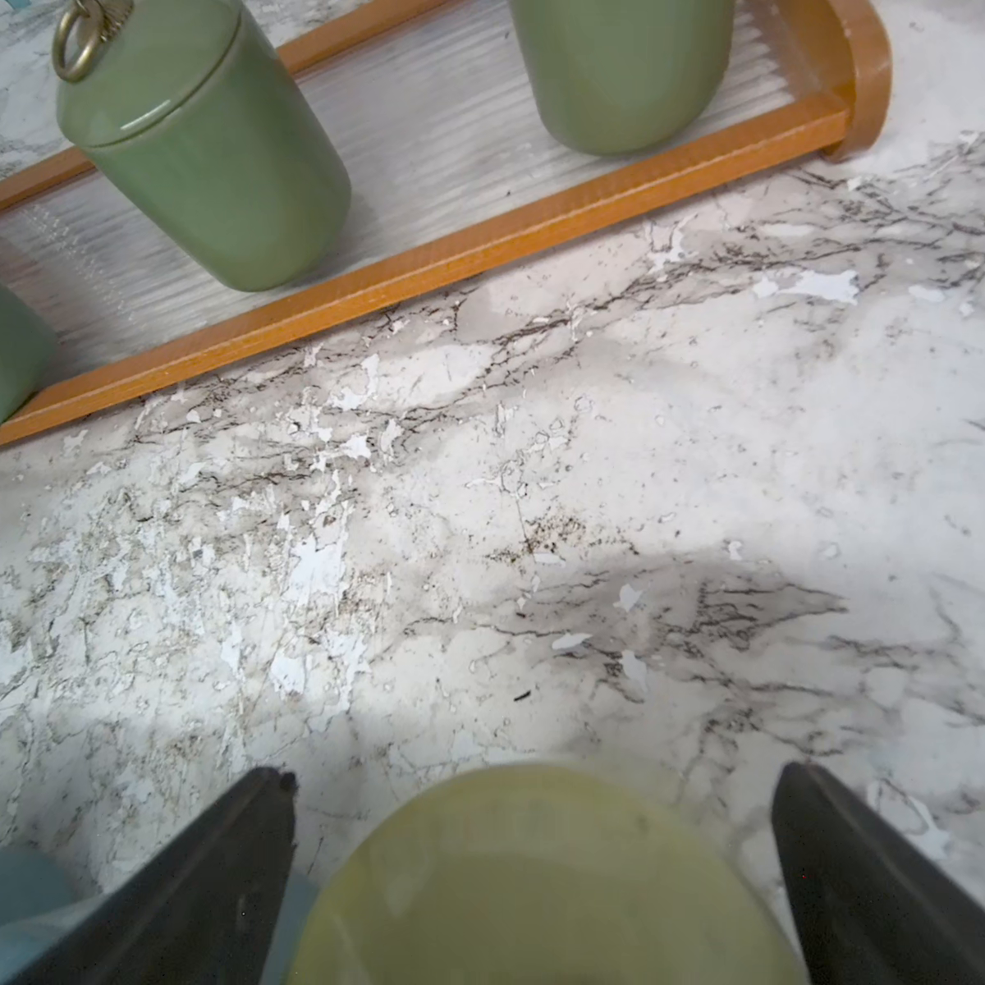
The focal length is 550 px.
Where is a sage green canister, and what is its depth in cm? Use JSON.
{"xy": [184, 111], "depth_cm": 17.2}
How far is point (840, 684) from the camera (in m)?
0.15
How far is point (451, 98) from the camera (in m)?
0.27
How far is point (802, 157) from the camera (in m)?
0.21
